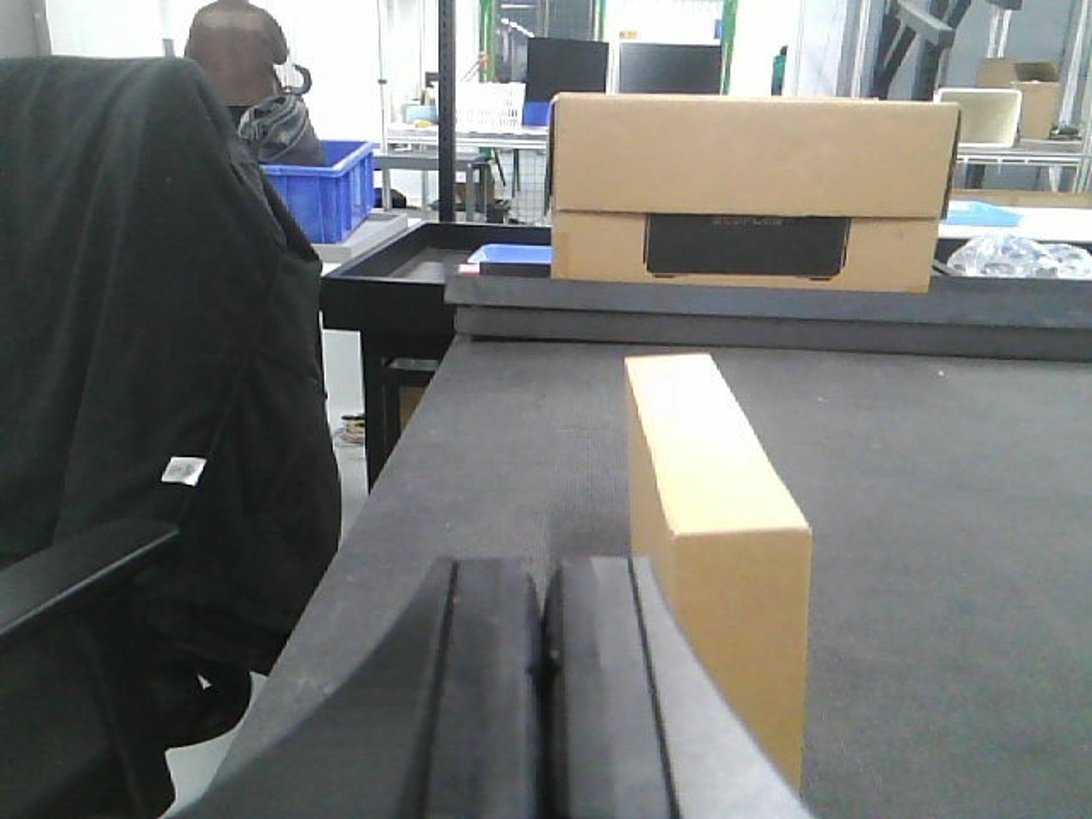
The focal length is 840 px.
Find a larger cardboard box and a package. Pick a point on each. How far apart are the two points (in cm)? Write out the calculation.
Larger cardboard box: at (751, 190), depth: about 100.4 cm
Package: at (714, 511), depth: about 33.8 cm
Difference in the image plane: about 33.4 cm
Depth difference = 100.4 - 33.8 = 66.6 cm
Straight-line distance = sqrt(difference in the image plane^2 + depth difference^2) = sqrt(33.4^2 + 66.6^2) = 74.5 cm
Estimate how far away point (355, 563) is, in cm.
58.3
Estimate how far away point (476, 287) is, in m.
1.04
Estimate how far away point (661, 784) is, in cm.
6.8
